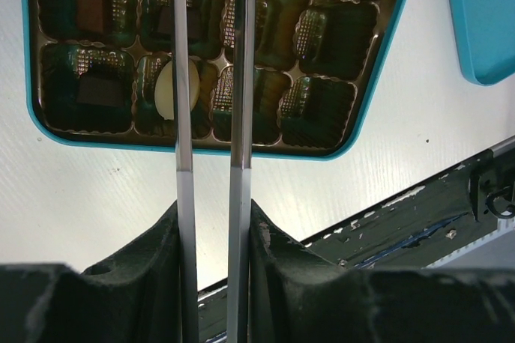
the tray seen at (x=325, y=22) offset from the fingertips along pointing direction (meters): 0.09
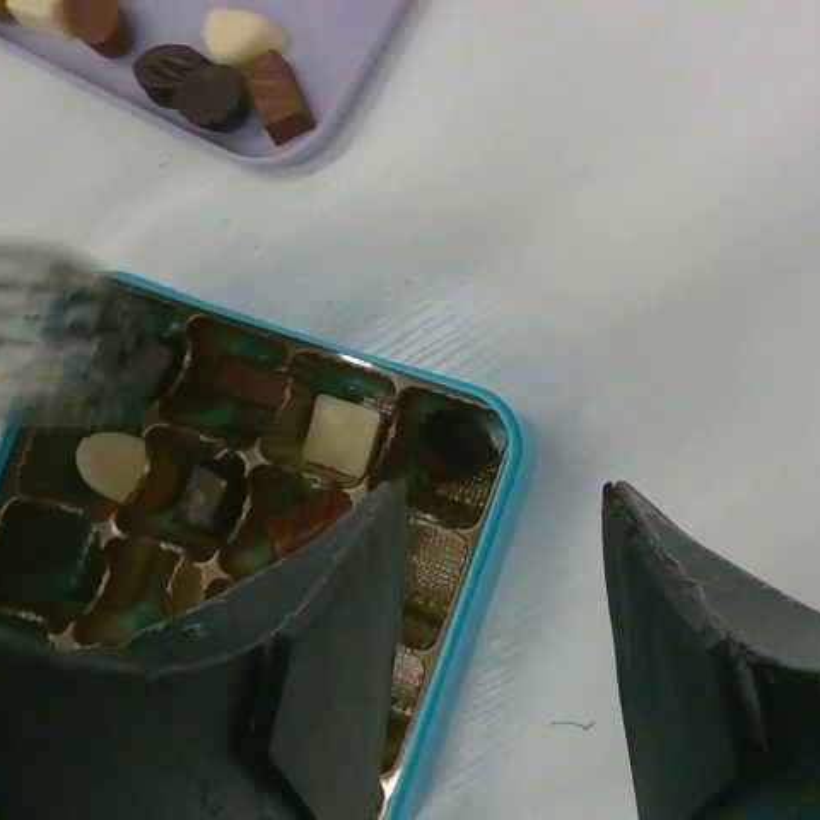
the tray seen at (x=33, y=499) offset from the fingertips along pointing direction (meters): 0.07
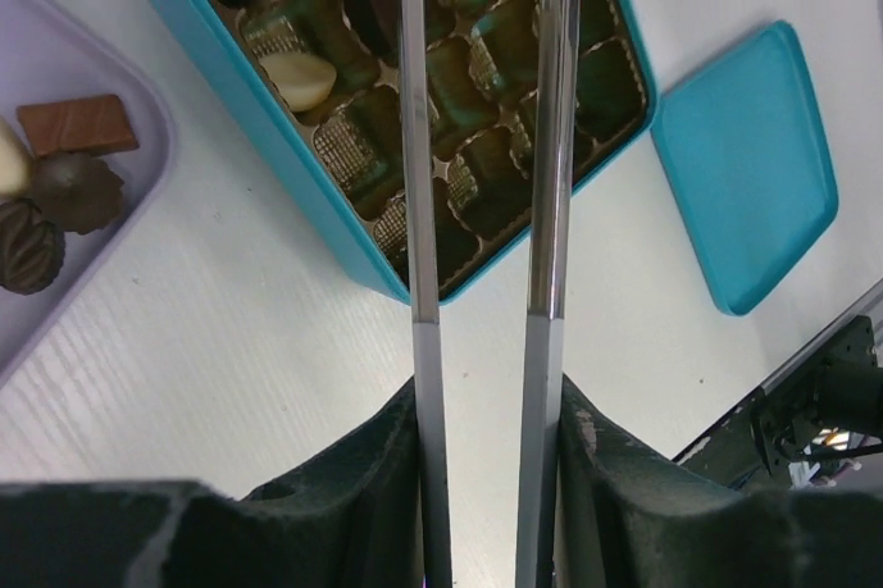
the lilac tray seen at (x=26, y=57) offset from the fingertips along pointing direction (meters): 0.13
